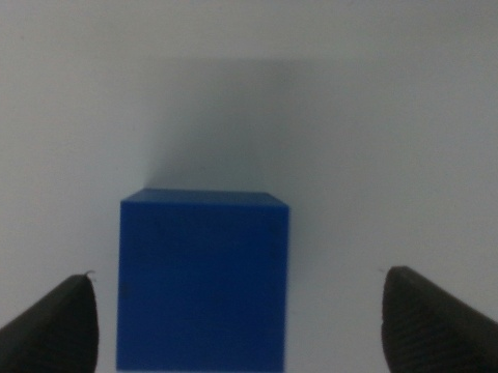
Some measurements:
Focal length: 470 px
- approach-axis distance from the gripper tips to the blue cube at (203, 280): 1.0 in
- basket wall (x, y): not in view
